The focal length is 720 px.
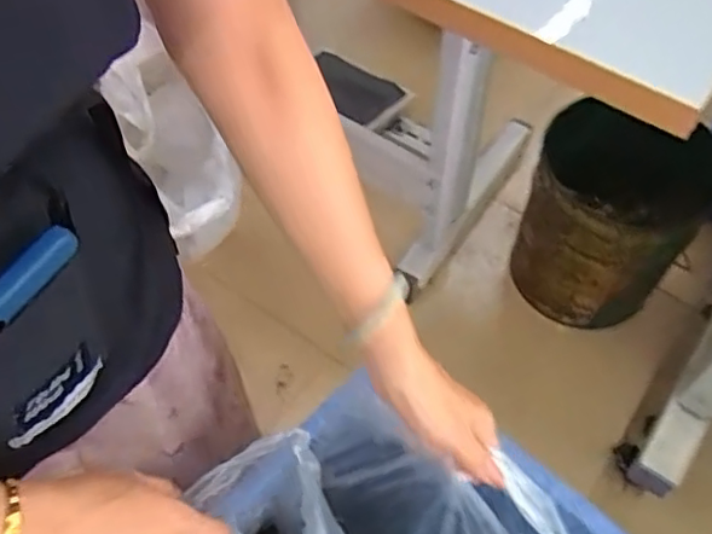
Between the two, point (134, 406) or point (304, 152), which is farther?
point (134, 406)

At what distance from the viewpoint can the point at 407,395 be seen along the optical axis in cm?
48.6

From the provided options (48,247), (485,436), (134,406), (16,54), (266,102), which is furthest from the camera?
(134,406)

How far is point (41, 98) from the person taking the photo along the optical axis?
0.831 ft

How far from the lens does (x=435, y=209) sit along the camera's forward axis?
1.38 m

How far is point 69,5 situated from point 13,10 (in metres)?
0.02

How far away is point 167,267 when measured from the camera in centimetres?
54.6

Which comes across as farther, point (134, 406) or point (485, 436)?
point (134, 406)

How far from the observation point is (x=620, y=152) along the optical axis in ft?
4.38

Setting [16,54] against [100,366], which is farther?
[100,366]

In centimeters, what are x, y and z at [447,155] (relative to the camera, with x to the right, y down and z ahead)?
(16.0, -19.5, 125.7)

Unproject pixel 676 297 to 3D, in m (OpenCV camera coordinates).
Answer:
(0.641, 0.062, 1.452)

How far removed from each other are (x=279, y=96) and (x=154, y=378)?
0.27m

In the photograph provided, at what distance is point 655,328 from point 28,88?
1.42 metres

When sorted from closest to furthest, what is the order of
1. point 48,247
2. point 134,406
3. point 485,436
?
point 48,247 < point 485,436 < point 134,406

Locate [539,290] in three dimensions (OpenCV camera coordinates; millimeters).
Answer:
(360, 46, 1416)

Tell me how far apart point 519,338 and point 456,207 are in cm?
32.9

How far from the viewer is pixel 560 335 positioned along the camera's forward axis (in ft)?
5.07

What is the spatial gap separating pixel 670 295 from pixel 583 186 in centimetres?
29.3

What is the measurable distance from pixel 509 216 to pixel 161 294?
120.8cm

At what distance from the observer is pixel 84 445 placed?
55.0cm

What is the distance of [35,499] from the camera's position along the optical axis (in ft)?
1.19

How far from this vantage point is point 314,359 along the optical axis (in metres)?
1.44
